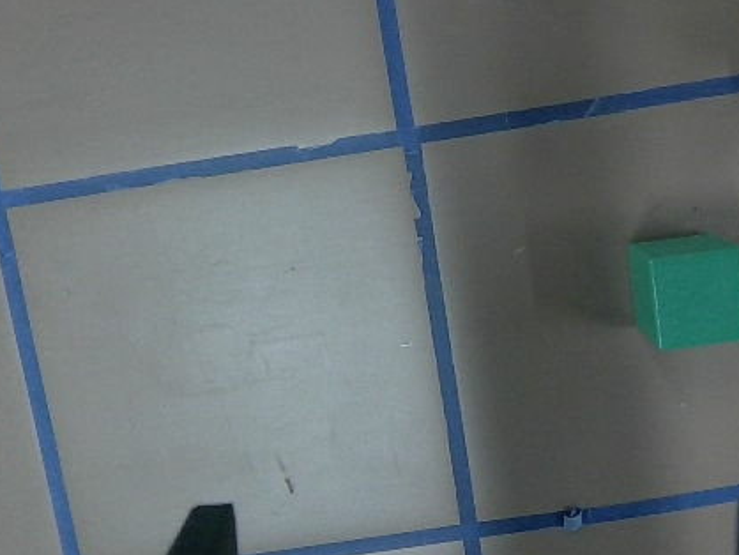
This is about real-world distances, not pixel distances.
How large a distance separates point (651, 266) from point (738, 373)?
0.357 feet

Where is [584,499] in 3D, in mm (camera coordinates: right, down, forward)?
(127, 131, 488)

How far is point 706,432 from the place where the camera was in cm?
47.5

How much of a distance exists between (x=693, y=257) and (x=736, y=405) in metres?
0.117

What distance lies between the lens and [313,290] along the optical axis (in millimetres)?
474

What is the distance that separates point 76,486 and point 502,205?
0.991 ft

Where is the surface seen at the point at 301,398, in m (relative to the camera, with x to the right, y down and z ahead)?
(-0.039, 0.070, 0.487)

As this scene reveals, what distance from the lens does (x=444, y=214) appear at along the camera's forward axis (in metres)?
0.460

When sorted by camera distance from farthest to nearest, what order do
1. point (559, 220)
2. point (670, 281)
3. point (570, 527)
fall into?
point (570, 527) > point (559, 220) > point (670, 281)

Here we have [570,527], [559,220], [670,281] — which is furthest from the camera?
[570,527]

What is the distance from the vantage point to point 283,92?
45.3cm

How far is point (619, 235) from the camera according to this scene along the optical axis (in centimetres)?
45.6

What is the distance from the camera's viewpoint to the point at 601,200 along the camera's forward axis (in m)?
0.453

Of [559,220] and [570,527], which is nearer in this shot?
[559,220]

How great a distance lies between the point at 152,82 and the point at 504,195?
20.6cm

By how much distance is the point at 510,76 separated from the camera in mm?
443

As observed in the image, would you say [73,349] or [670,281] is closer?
[670,281]

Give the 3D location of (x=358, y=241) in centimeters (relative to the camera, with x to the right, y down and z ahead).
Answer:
(-0.6, -2.1, 46.7)

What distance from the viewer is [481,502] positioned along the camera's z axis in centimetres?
49.3

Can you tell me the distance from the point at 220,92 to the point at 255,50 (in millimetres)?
31

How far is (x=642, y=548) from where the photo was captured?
492 mm

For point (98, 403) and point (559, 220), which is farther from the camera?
point (98, 403)

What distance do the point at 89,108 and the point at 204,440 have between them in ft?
0.663
